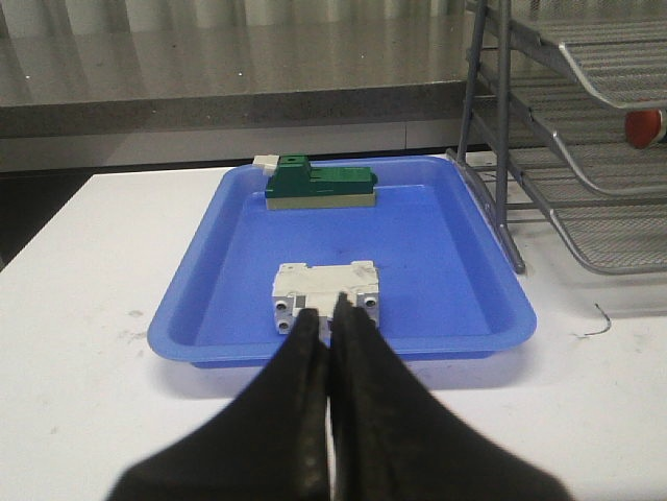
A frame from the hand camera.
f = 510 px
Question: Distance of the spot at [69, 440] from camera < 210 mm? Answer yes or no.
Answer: No

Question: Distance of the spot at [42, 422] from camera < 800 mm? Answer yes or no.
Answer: Yes

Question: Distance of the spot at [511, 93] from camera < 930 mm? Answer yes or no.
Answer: Yes

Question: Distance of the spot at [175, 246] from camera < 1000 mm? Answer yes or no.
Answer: Yes

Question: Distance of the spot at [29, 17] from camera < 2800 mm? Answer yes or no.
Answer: Yes

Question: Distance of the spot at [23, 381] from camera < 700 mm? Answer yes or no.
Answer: Yes

